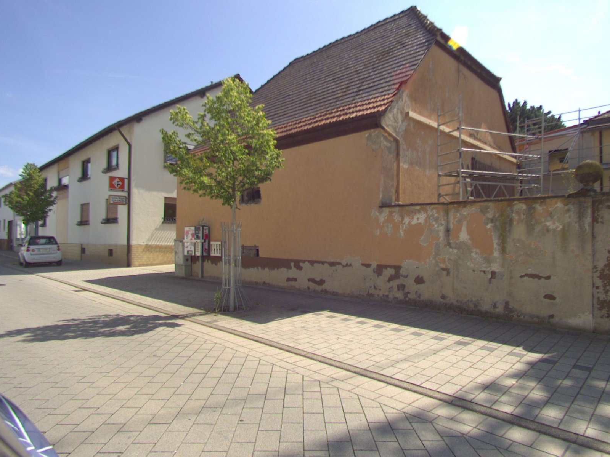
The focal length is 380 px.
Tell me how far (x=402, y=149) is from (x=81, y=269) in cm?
1594

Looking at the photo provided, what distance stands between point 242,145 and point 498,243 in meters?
5.56

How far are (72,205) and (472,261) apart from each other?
27.0m

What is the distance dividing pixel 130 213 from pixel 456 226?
53.1 feet

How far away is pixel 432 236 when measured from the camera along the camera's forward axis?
25.1 feet

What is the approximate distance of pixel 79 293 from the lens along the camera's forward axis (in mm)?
10688

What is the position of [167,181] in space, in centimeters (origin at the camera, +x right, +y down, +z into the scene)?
(-709, -238, 1996)

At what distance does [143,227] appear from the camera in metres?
19.1

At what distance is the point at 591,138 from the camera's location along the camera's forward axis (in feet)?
65.7

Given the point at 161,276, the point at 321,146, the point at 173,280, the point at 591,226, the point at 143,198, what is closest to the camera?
the point at 591,226

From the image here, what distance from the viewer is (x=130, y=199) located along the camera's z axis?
18.8 m

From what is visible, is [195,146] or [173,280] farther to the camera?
[195,146]

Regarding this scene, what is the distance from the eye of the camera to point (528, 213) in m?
6.41

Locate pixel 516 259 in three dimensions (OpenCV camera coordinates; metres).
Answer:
(3.70, 0.53, 6.55)

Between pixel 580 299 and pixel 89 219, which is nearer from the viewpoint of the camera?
pixel 580 299

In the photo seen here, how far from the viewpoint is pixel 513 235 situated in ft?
21.6

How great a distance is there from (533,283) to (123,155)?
19220 mm

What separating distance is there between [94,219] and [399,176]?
789 inches

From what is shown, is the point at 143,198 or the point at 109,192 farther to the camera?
the point at 109,192

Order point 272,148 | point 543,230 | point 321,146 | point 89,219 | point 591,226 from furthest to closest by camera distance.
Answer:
point 89,219, point 321,146, point 272,148, point 543,230, point 591,226

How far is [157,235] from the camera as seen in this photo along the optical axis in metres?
19.6

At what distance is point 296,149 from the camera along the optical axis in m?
10.5

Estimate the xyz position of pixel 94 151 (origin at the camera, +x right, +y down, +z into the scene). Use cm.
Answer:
(-1250, -447, 2301)
